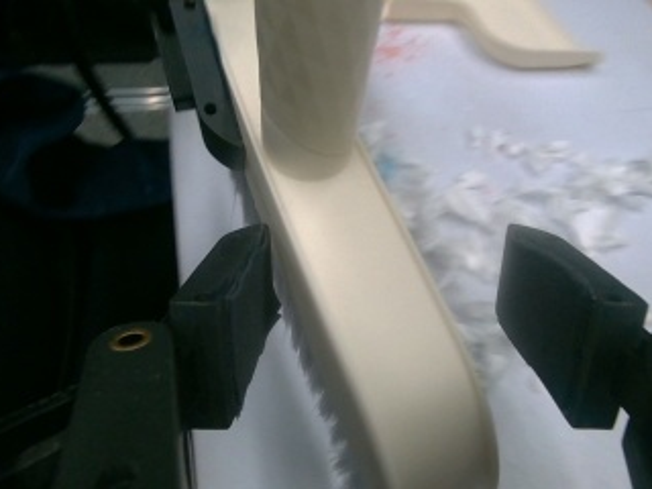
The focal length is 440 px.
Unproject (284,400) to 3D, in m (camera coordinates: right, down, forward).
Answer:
(-0.017, 0.066, 0.190)

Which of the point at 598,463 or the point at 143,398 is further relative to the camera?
the point at 598,463

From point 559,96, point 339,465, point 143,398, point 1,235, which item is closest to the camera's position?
point 143,398

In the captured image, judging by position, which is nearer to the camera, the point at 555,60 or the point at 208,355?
the point at 208,355

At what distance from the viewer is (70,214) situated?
10.14 inches

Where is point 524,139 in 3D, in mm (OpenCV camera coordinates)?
(139, -74, 301)

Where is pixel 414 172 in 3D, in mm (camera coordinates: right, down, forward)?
(55, -45, 272)

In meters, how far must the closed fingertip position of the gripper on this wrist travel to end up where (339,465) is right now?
0.103

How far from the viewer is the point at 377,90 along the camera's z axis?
1.048 ft

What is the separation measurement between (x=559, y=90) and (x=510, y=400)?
26.2 cm

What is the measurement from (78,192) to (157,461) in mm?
266

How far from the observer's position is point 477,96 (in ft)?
1.069

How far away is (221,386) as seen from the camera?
0.242ft

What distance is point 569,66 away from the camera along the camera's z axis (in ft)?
1.169

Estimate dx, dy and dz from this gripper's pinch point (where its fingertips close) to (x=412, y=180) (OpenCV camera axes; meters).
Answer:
(0.038, -0.046, 0.156)

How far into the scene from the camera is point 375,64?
33.9 cm

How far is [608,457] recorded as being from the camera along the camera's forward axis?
18.4 cm

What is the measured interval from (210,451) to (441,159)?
0.210 meters

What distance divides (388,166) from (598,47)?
0.886 feet

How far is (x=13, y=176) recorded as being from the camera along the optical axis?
23.8 cm

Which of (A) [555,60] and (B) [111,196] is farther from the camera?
(A) [555,60]

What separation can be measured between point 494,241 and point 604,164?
12.3 centimetres

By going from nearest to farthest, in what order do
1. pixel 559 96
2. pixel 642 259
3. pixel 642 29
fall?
1. pixel 642 259
2. pixel 559 96
3. pixel 642 29

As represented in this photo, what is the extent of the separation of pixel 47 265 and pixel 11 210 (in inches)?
1.29

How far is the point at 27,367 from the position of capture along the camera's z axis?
208 mm

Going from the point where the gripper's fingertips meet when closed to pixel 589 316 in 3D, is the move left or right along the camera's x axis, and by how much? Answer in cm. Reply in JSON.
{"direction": "right", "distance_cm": 2.9}

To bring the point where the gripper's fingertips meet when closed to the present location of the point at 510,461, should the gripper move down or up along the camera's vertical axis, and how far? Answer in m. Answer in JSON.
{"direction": "down", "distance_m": 0.085}
